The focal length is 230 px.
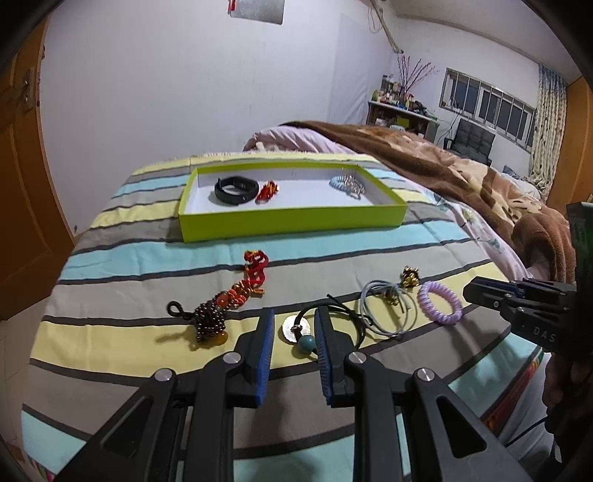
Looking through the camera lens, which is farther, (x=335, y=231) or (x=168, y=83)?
(x=168, y=83)

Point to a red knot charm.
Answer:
(268, 191)

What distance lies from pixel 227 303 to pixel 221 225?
0.302 feet

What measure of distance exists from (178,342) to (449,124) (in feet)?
9.365

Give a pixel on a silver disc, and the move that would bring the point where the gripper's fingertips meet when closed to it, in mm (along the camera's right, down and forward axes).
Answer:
(293, 328), offset (1, 19, 29)

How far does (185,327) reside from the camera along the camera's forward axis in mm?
154

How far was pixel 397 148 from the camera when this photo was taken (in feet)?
2.518

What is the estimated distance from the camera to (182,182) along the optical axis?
340 mm

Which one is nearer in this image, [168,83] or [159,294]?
[159,294]

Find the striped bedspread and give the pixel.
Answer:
(156,260)

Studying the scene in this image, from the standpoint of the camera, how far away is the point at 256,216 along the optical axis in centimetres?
22.5

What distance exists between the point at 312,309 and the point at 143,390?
143mm

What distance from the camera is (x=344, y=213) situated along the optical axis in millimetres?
251

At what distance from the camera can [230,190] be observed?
31.8 centimetres

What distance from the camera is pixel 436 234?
28.6 centimetres

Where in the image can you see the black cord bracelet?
[334,315]

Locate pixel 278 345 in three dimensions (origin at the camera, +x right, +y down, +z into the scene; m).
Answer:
(-0.010, 0.064, 0.153)

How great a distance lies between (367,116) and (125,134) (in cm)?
231.9

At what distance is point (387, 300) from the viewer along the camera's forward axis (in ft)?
0.628

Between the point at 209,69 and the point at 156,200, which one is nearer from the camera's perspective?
the point at 156,200

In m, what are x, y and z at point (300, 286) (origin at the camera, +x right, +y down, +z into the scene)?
(0.006, 0.027, 0.197)

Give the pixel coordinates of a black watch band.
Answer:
(236, 190)

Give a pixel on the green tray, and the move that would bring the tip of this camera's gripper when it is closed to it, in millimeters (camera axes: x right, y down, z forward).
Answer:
(293, 219), offset (1, -72, 109)
